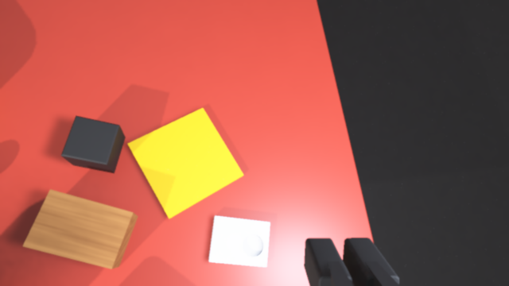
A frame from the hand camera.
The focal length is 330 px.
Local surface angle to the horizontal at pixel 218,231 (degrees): 0
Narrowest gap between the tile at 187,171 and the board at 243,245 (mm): 24
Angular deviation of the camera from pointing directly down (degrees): 22
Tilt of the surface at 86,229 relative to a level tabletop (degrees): 0
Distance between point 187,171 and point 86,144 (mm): 109
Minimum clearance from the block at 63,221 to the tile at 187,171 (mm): 27
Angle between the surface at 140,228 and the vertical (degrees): 90
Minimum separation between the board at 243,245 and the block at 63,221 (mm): 83
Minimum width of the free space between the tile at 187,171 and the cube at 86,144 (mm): 5
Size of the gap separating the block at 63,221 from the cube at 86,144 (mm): 33
